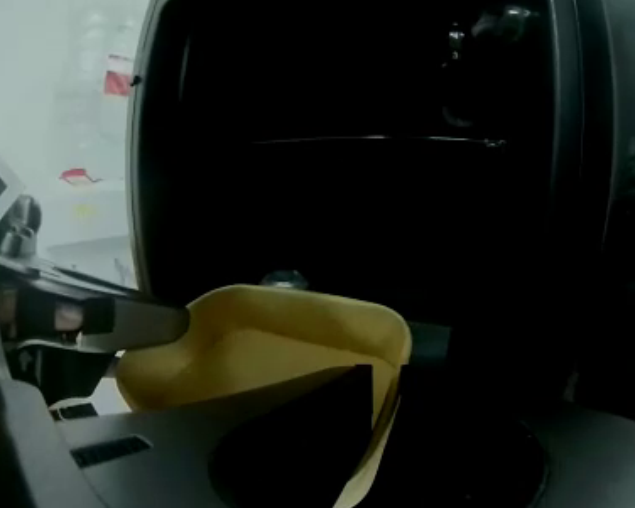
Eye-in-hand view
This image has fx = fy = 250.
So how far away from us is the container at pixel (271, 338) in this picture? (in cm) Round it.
The distance from the camera to the container at pixel (271, 338) is 19cm.
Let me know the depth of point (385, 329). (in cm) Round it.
Relative to the camera, point (385, 329) sits at a depth of 14cm.
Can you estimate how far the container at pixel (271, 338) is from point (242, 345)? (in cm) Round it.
The container at pixel (271, 338) lies at a distance from point (242, 345) of about 2cm.
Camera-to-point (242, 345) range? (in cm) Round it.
Point (242, 345) appears at a camera distance of 19cm.
